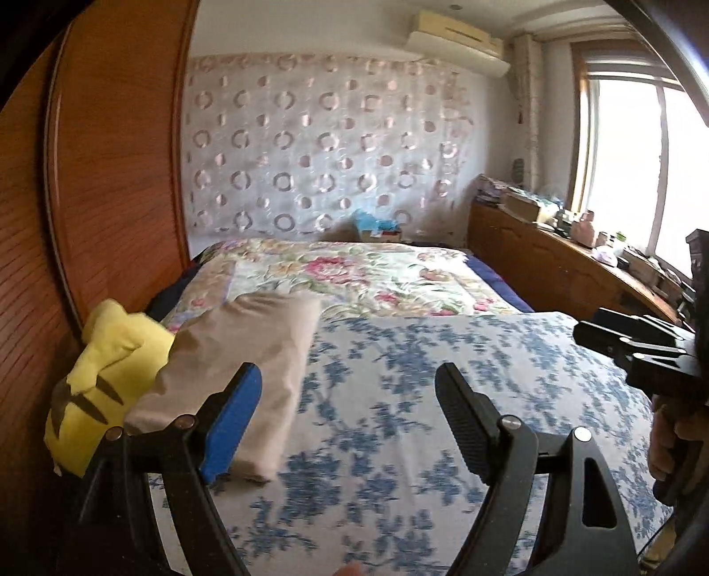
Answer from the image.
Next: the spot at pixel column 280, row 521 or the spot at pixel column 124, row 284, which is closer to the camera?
the spot at pixel column 280, row 521
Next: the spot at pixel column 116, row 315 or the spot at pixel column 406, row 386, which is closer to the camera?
the spot at pixel column 406, row 386
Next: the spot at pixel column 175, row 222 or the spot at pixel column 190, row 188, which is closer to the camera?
the spot at pixel column 175, row 222
